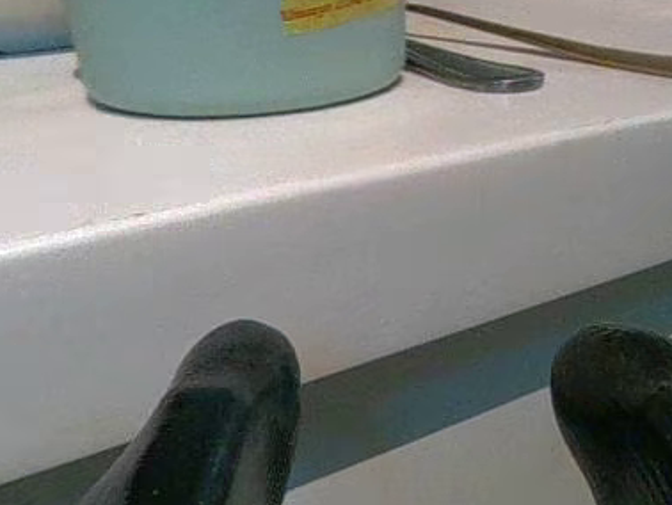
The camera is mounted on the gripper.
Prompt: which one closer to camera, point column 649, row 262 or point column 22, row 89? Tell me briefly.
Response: Point column 649, row 262 is the nearer one.

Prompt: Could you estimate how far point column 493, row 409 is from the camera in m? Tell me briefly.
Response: Depth: 0.182 metres.

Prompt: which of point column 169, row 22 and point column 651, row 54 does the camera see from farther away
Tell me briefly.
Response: The more distant is point column 651, row 54.

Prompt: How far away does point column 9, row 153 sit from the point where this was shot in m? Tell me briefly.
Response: The camera is 0.150 metres from point column 9, row 153.

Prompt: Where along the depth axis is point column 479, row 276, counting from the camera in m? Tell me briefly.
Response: Roughly 0.139 metres.

